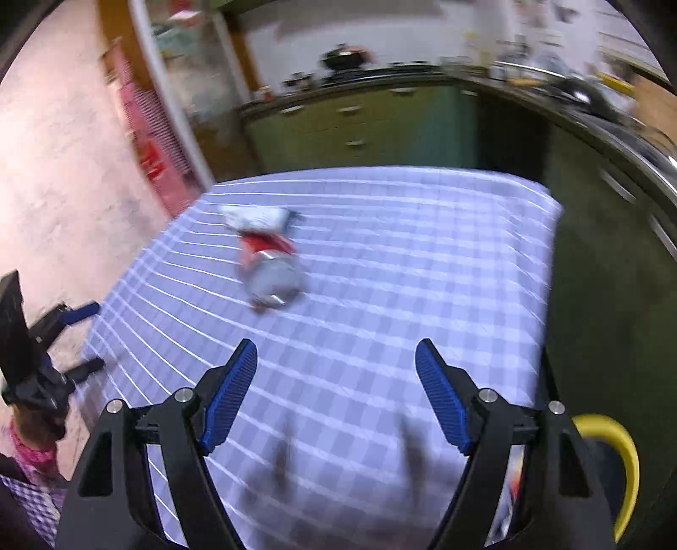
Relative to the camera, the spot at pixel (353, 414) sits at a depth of 178 mm.
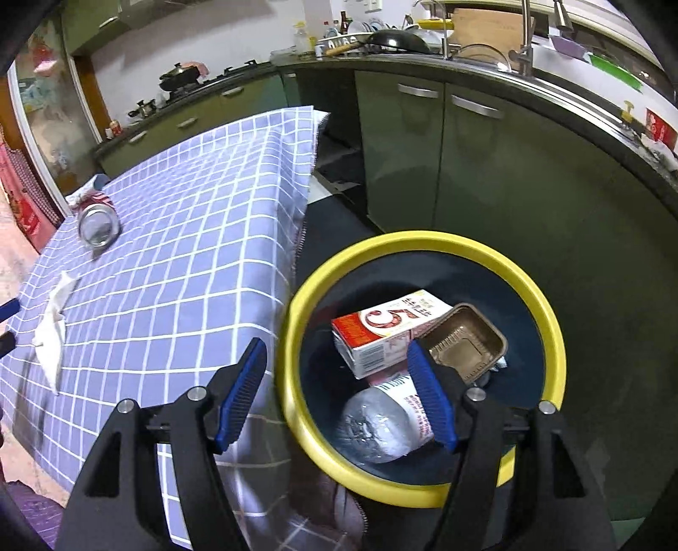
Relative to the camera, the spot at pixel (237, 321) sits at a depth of 152 mm.
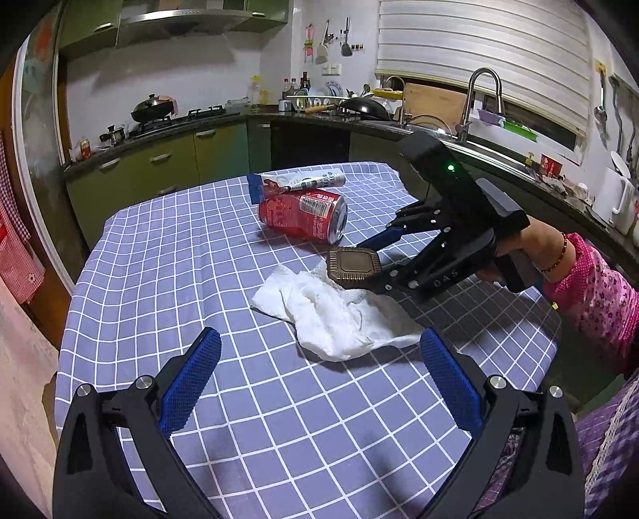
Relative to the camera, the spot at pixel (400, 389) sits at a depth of 173 mm.
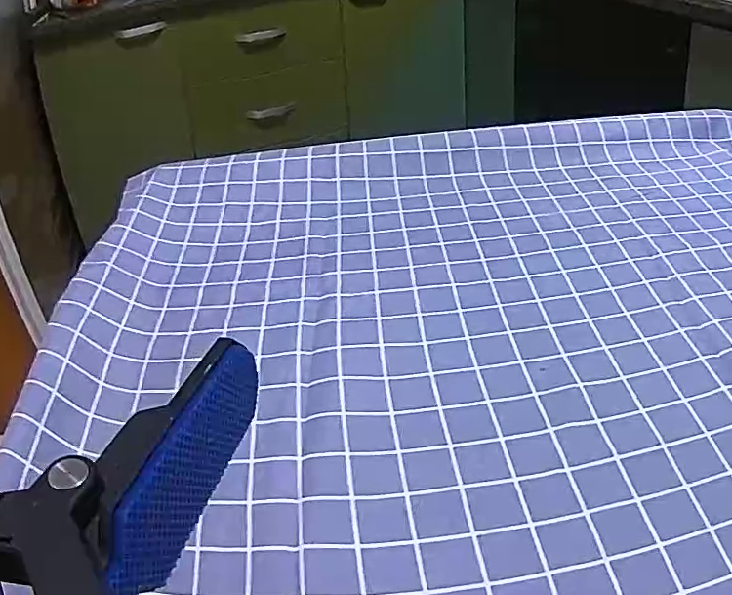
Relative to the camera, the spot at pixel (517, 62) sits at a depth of 1462 mm.
